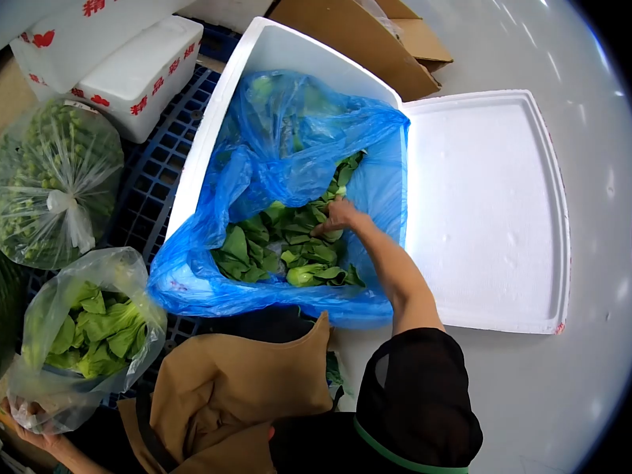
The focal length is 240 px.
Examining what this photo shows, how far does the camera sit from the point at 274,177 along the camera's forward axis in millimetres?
408

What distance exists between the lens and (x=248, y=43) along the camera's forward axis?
34.5 centimetres

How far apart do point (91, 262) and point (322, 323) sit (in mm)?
385

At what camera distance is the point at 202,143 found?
0.298 metres

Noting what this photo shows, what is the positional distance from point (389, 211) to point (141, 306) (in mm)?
547

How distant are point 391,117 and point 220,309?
1.871 feet

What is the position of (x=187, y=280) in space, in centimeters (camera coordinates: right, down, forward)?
(-16.0, 5.5, 27.2)

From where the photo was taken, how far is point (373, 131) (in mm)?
554

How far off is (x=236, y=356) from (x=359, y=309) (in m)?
0.233

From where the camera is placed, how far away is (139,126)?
41.0cm

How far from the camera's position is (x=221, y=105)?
314 millimetres

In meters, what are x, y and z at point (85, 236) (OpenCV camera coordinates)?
(-0.440, -0.003, 0.312)

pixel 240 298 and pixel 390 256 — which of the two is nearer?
pixel 240 298

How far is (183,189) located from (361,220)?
345mm

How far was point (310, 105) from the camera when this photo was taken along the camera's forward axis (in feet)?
1.751

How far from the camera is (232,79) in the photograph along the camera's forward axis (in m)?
0.325

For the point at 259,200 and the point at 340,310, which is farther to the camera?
the point at 259,200

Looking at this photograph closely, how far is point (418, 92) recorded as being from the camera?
0.756 meters

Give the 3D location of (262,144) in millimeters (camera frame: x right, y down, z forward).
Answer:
(-99, -180, 438)

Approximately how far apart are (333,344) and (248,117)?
2.647 feet

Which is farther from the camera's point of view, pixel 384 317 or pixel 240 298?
pixel 384 317
